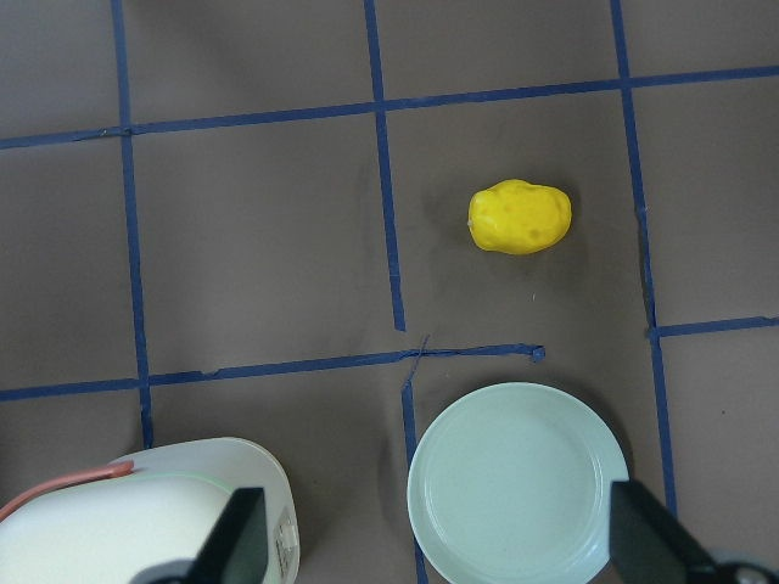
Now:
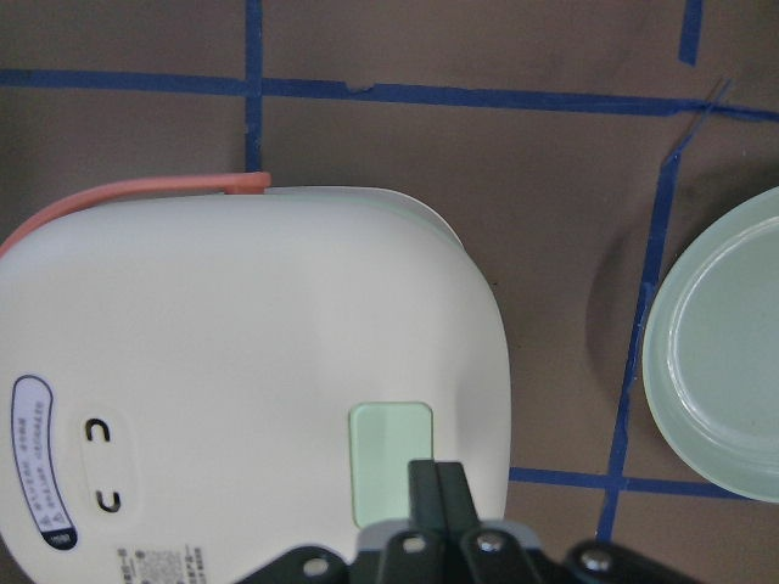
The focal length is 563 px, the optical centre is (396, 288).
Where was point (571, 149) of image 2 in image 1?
[345, 389]
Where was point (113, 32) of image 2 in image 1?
[53, 361]
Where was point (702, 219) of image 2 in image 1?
[435, 419]
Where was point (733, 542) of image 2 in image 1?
out of view
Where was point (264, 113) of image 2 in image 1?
[152, 397]
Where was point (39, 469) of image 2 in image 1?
out of view
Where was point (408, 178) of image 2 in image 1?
[248, 422]
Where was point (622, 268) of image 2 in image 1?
[393, 457]
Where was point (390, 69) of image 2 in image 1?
[227, 359]
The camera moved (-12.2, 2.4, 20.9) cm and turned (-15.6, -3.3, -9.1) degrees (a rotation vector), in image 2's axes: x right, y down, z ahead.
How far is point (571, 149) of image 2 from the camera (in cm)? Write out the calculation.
Match in image 1: (345, 389)
Lens distortion: small
With the camera's turn undone = (345, 389) rotated by (15.6, 3.3, 9.1) degrees = (375, 228)
Disparity in x = 375 - 571 = -196 px
Pixels from centre = 375 - 396 = -21 px
Depth = (focal length · move right - pixels from centre · move ahead) / disparity = (563 · (-12.2) - (-21) · 20.9) / (-196) = (-6868.6 - (-438.9)) / (-196) = -6429.7 / (-196) = 32.8 cm
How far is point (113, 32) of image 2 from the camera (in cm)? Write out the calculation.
Match in image 1: (53, 361)
Lens distortion: small
With the camera's turn undone = (53, 361) rotated by (15.6, 3.3, 9.1) degrees = (96, 155)
Disparity in y = 155 - 32 = 123 px
Pixels from centre = 155 - 288 = -133 px
Depth = (focal length · move down - pixels from centre · move ahead) / disparity = (563 · 2.4 - (-133) · 20.9) / 123 = (1351.2 - (-2779.7)) / 123 = 4130.9 / 123 = 33.6 cm
